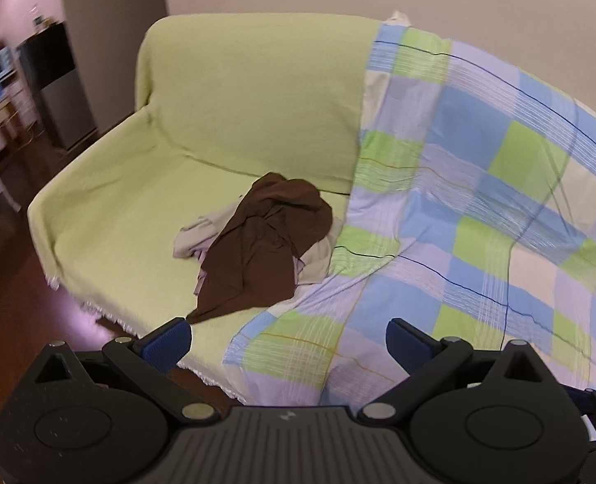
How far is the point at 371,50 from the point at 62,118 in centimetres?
191.5

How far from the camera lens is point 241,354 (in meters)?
0.522

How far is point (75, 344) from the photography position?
0.931 m

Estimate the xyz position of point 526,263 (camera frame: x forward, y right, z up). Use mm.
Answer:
(646, 607, -50)

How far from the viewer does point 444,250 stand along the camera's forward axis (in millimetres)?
671

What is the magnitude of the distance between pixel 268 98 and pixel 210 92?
180 millimetres

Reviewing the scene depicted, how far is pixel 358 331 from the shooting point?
547 mm

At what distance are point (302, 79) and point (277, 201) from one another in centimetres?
29.0

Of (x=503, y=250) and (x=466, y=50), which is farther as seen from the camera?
(x=503, y=250)

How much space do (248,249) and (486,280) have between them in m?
0.549

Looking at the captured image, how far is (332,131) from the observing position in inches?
26.74

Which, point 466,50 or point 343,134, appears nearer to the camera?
point 466,50

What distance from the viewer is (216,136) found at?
2.708 ft

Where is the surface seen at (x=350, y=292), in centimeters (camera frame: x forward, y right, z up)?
(59.7, 10.4, -9.9)

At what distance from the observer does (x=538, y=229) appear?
58.5 cm

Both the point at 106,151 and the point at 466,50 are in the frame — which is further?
the point at 106,151

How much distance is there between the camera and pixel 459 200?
0.645 meters

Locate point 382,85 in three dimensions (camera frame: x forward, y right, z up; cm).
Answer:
(55.8, 17.5, 32.3)

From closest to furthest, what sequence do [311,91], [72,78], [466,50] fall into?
1. [466,50]
2. [311,91]
3. [72,78]

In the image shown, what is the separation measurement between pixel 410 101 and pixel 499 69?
0.725ft

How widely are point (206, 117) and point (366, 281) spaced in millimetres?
618

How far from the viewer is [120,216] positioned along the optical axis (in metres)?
0.762

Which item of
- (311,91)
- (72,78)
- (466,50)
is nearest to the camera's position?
(466,50)
